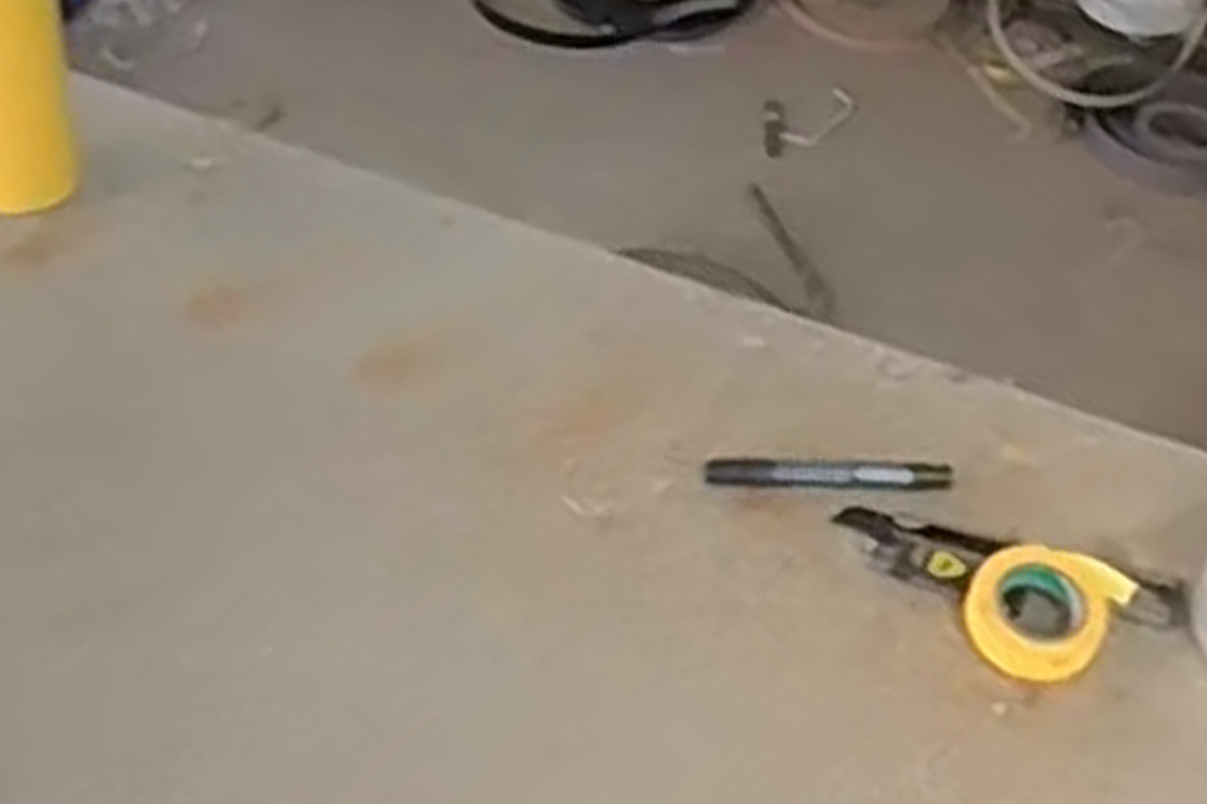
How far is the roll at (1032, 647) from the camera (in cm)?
85.1
